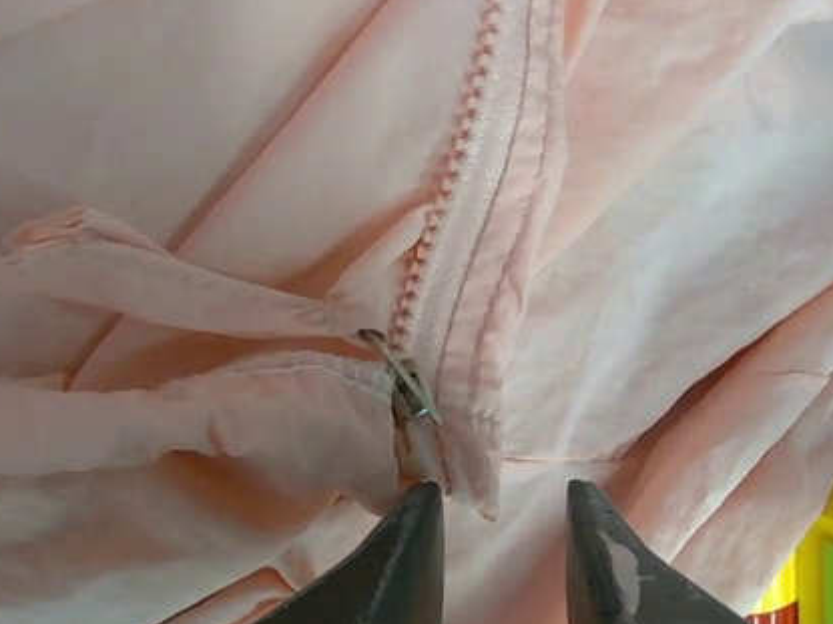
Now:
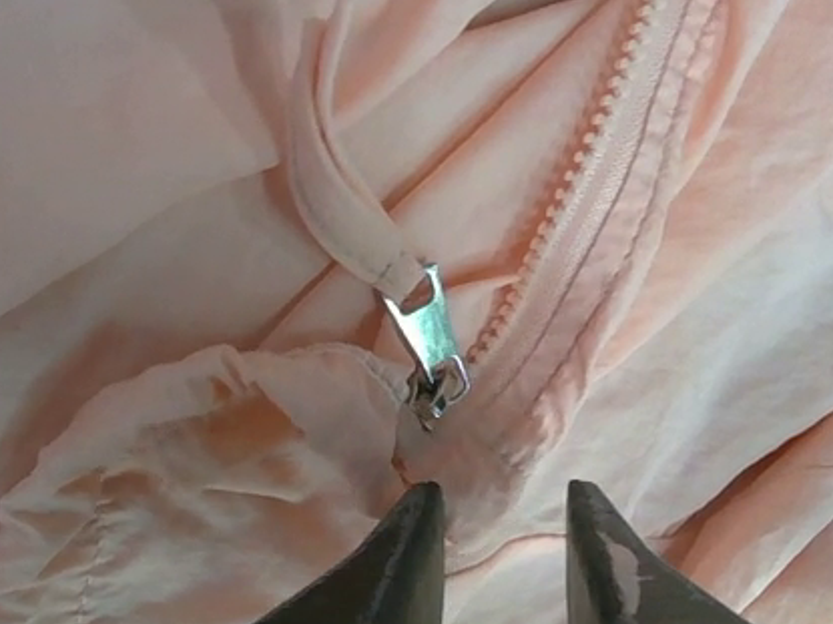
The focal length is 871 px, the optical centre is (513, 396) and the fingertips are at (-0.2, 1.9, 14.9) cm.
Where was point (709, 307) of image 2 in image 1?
[635, 207]
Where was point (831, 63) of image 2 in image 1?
out of view
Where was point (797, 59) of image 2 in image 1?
out of view
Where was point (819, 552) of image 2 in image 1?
[777, 462]
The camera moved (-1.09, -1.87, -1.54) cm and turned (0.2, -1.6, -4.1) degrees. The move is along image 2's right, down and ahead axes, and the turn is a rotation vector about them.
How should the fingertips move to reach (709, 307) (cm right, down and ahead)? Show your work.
In image 1: (635, 207)
Lens distortion: small
Corrected for the turn = (635, 207) rotated by (-0.2, 1.6, 4.1) degrees = (673, 219)
Parallax in y = 219 - 307 = -88 px
Pixels from centre = 219 - 396 = -177 px
Depth = (focal length * move down - pixels from centre * move ahead) / parallax = (871 * (-1.87) - (-177) * (-1.54)) / (-88) = (-1628.77 - 272.58) / (-88) = -1901.35 / (-88) = 21.6 cm
Right of the camera = (x - centre x) * depth / focal length = (709 - 513) * 21.6 / 871 = 4.9 cm
Down from the camera = (y - centre y) * depth / focal length = (307 - 396) * 21.6 / 871 = -2.2 cm
Offset = (right, down, depth) - fingertips = (4.9, -2.2, 21.6) - (-0.2, 1.9, 14.9) = (5.1, -4.1, 6.7) cm
Is that point where the fingertips would close? no
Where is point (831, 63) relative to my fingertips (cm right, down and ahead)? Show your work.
In image 1: out of view, so can't triangulate
Estimated depth ≈ 18.7 cm
Right of the camera = (x - centre x) * depth / focal length = (831 - 513) * 18.7 / 871 = 6.8 cm
Down from the camera = (y - centre y) * depth / focal length = (63 - 396) * 18.7 / 871 = -7.1 cm
Offset = (right, down, depth) - fingertips = (6.8, -7.1, 18.7) - (-0.2, 1.9, 14.9) = (7.0, -9.0, 3.8) cm
Is that point where the fingertips would close? no
